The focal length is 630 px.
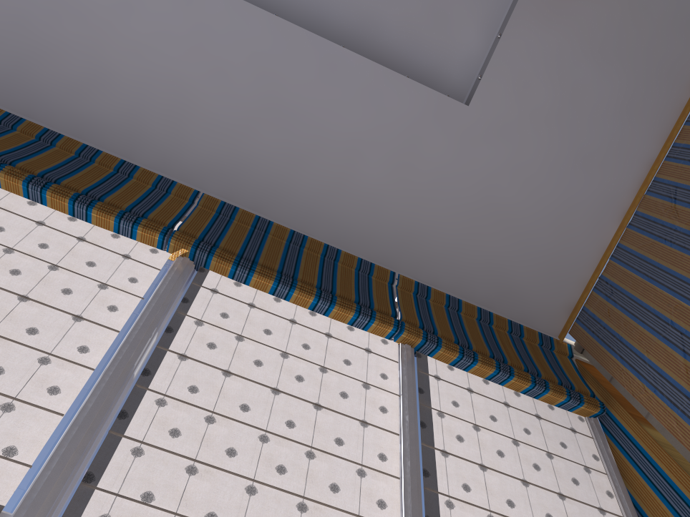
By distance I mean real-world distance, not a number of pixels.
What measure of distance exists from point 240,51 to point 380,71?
972 mm

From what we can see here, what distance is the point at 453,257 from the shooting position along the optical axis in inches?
189

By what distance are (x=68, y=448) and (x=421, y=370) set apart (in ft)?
7.10

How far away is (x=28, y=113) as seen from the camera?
175 inches

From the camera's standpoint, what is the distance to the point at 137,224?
12.4ft

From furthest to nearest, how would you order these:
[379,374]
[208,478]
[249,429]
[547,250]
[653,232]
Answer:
[547,250]
[653,232]
[379,374]
[249,429]
[208,478]

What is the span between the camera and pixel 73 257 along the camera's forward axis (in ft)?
11.6

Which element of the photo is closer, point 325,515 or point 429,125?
point 325,515

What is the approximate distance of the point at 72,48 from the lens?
4.35m

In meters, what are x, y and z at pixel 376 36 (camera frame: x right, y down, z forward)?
(0.23, -1.60, 4.61)

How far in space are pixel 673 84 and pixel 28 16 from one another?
449 centimetres

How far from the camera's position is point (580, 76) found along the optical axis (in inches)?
177

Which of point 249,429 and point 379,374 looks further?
point 379,374

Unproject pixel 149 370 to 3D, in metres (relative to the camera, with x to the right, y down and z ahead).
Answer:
(-0.93, 0.54, 3.06)

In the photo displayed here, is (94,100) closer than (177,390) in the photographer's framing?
No

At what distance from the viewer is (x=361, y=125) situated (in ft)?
14.9

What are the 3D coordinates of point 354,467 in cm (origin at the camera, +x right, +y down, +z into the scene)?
(5, 101, 307)

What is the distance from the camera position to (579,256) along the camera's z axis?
191 inches

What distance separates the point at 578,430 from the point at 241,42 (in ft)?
11.4

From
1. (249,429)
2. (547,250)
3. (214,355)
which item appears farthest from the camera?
(547,250)

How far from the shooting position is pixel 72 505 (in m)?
2.34

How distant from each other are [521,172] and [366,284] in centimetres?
143

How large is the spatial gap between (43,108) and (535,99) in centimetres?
344
